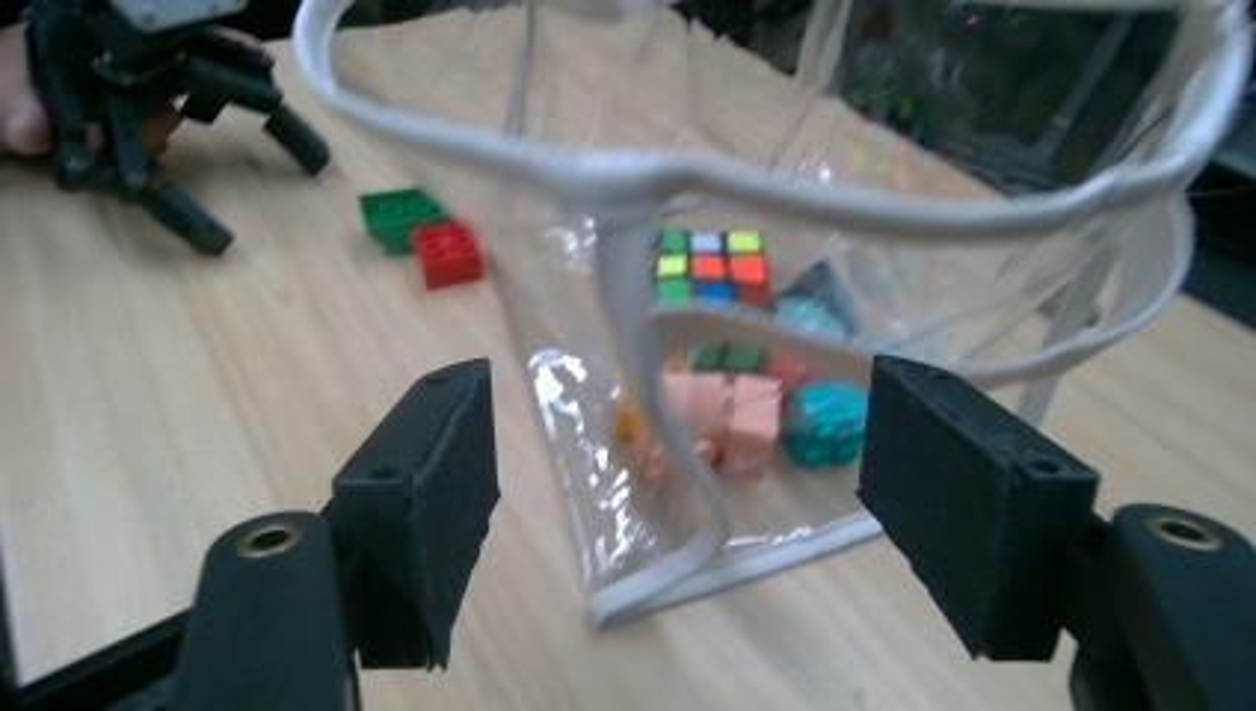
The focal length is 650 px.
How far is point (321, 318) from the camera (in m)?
0.324
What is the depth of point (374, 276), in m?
0.349
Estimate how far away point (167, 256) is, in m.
0.343
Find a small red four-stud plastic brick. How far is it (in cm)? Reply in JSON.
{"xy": [445, 250], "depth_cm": 34.2}
